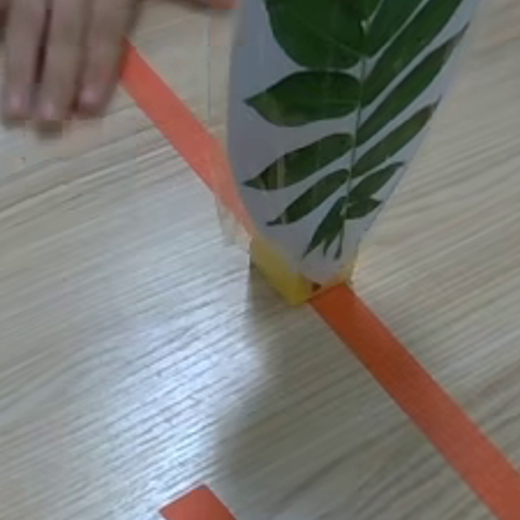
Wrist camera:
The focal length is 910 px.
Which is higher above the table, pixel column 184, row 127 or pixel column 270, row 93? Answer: Of pixel column 184, row 127 and pixel column 270, row 93, pixel column 270, row 93 is higher.
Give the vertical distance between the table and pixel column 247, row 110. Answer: Pixel column 247, row 110 is 111 millimeters above the table.
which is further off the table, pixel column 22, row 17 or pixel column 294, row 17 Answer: Of pixel column 22, row 17 and pixel column 294, row 17, pixel column 294, row 17 is higher.
